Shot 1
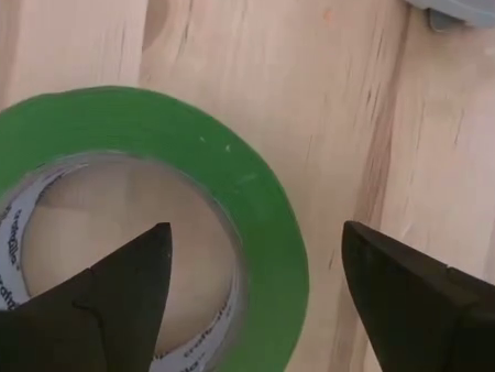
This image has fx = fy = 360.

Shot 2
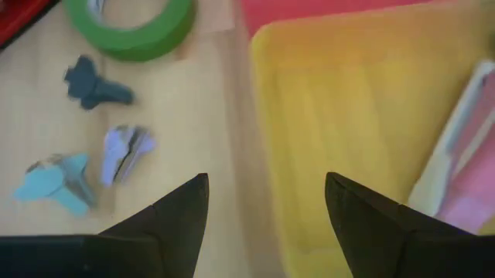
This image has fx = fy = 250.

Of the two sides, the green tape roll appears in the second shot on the left.
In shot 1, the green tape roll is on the left.
